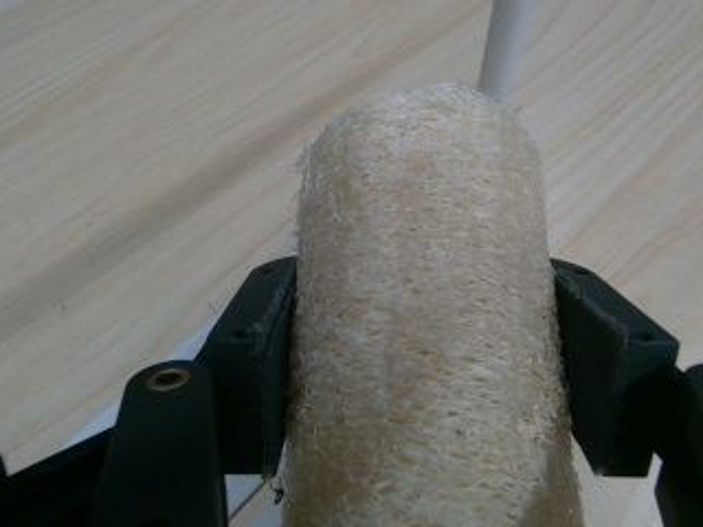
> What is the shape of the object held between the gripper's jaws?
The held object is roughly cylindrical with a rounded end.
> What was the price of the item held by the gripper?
The price of the held item cannot be determined from the photo.
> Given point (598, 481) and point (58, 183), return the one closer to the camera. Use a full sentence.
Of point (598, 481) and point (58, 183), the one in front from the camera's view is point (598, 481).
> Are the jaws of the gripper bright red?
No, they are black.
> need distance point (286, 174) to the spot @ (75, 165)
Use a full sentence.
The 3D distance between point (286, 174) and the spot @ (75, 165) comes to 8.8 centimeters.
